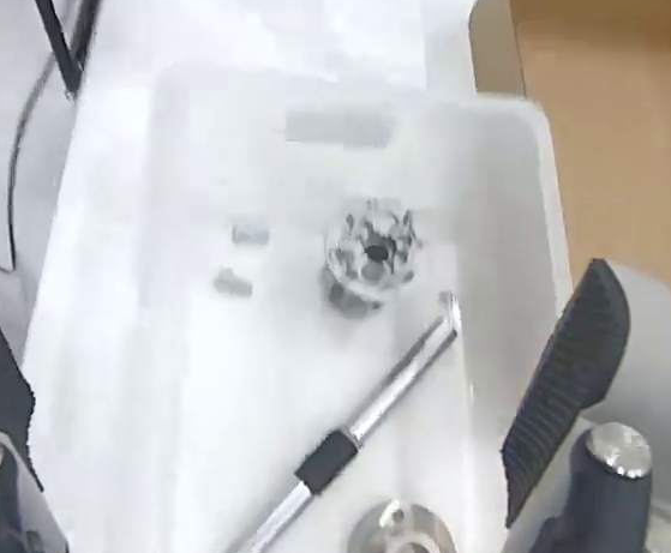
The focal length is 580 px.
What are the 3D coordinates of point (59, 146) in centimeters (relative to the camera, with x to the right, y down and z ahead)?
(-49.7, -22.4, 99.4)

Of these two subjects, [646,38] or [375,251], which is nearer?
[375,251]

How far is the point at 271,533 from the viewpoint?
0.303m

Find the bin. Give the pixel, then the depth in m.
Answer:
(181, 89), 0.297 m

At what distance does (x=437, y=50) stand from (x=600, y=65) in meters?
0.130

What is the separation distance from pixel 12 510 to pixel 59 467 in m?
0.246

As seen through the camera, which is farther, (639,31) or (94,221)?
(639,31)

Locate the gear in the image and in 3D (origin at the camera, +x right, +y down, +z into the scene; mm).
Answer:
(372,251), at (17, -11, 306)

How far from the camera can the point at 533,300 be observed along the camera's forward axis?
0.288 meters

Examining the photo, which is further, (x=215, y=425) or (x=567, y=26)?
(x=567, y=26)

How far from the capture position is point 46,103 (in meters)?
1.017

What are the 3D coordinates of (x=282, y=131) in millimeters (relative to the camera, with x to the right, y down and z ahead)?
(-32, -81, 328)

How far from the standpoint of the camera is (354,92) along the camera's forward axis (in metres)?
0.302

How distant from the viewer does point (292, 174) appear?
35.9cm

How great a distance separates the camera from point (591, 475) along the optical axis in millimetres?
76

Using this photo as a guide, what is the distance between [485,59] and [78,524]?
37.3cm

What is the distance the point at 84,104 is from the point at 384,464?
291mm

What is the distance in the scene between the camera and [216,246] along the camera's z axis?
35.4cm

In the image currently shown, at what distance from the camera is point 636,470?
0.076 m
